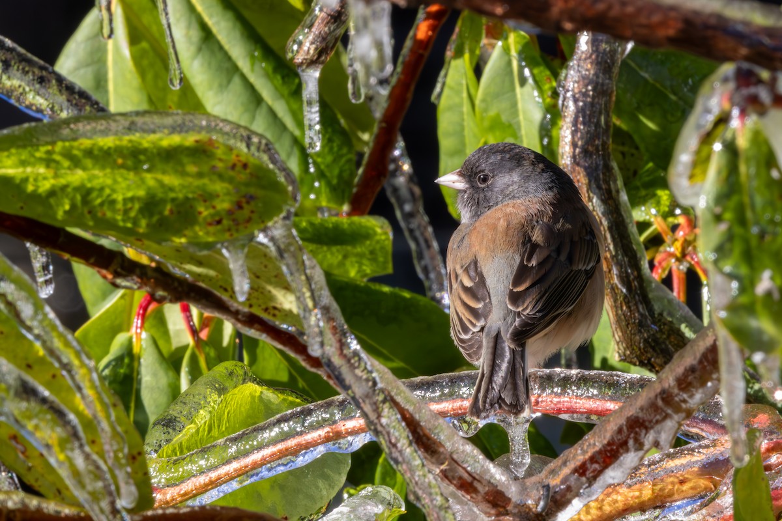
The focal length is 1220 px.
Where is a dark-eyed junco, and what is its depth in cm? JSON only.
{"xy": [519, 269], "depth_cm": 63.4}
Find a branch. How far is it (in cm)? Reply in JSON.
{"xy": [613, 210], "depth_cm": 53.8}
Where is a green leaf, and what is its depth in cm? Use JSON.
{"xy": [459, 101], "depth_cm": 65.1}
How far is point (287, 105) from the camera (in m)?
0.618
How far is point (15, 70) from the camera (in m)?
0.408
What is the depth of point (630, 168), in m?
0.649
